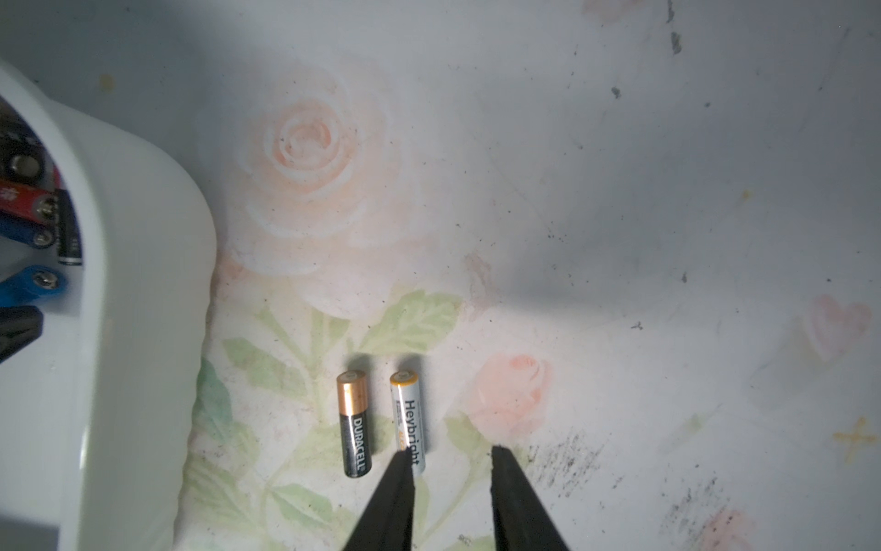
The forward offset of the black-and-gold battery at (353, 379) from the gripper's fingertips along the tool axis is 5.1 cm.
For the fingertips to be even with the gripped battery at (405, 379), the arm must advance 5.1 cm.
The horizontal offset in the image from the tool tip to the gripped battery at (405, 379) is 1.9 cm to the left.
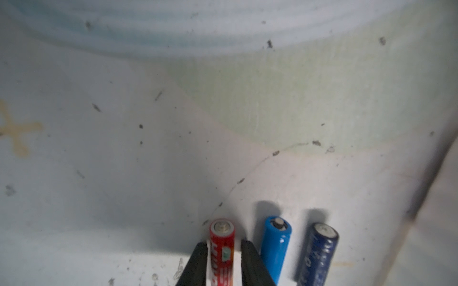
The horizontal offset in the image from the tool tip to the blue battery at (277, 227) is 2.8 cm to the right.
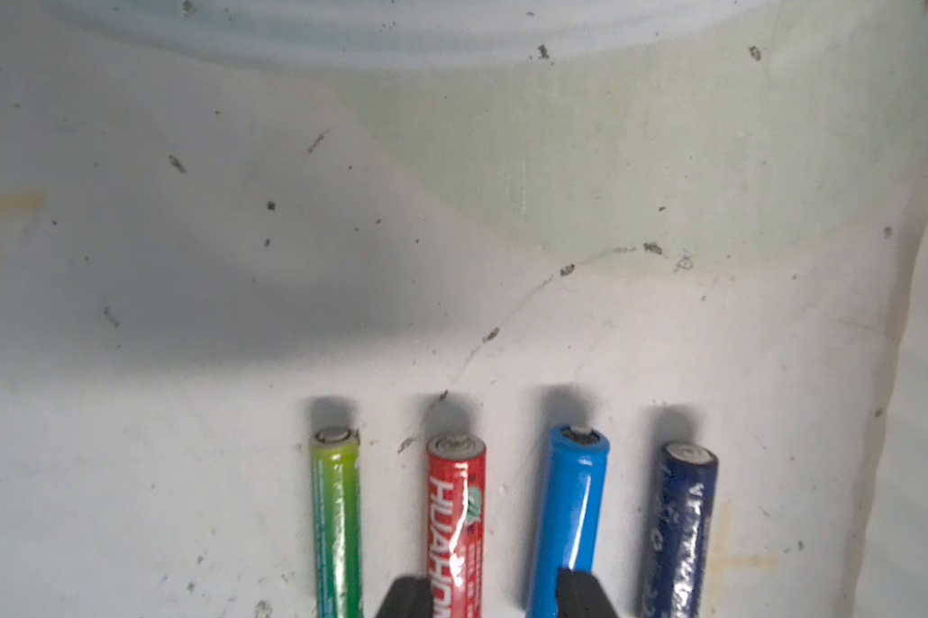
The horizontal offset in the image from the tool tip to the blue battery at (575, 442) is 1.8 cm to the right.
